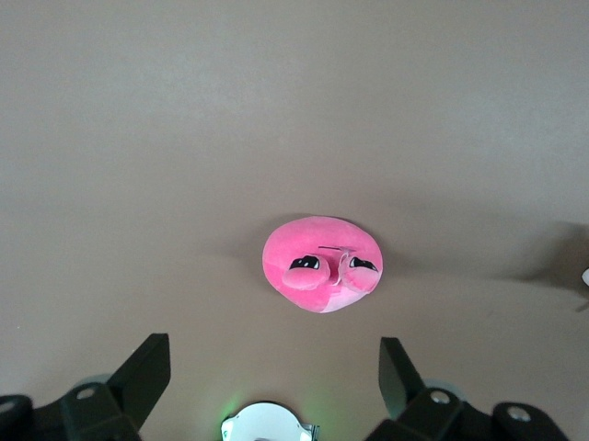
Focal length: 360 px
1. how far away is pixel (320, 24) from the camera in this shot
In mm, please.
549 mm.
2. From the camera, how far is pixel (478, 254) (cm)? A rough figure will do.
62 cm.
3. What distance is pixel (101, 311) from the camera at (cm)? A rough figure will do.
69 cm.
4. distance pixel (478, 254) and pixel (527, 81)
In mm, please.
286 mm.
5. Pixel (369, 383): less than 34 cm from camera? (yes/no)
No.
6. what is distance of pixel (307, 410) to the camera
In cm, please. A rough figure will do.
71 cm.
